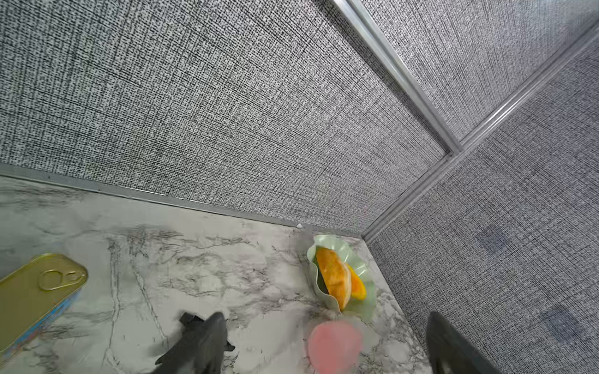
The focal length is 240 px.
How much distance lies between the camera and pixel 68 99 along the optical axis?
0.378 meters

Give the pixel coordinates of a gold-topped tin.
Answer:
[23,299]

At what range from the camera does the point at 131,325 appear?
1.073 feet

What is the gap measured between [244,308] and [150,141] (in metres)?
0.330

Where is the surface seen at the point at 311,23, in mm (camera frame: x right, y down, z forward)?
(22, -261, 402)

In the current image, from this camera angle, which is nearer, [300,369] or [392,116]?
[300,369]

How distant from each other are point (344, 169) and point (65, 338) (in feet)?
1.882

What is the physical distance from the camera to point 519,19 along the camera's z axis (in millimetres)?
508

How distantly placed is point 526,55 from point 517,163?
279 mm

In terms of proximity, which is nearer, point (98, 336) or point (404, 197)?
point (98, 336)

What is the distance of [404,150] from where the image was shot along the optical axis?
0.688 metres

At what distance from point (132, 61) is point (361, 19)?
36.1 centimetres

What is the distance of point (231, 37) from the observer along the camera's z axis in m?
0.390

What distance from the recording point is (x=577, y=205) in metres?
0.547

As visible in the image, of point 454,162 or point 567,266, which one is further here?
point 454,162

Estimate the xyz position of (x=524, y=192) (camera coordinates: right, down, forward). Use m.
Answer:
(0.655, 0.013, 0.625)

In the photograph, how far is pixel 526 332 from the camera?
569 millimetres

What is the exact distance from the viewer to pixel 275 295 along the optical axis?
0.490 metres
